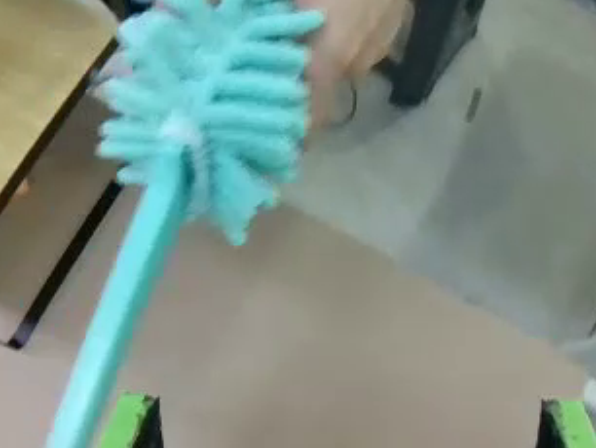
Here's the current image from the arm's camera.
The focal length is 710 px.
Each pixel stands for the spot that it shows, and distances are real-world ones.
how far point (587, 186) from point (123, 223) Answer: 1.290 m
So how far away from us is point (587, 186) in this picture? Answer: 1.535 m
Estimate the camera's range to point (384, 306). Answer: 0.527 m
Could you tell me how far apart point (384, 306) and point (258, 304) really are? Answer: 0.095 m
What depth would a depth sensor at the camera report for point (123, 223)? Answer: 0.529 m
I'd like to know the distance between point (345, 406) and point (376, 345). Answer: 0.051 m
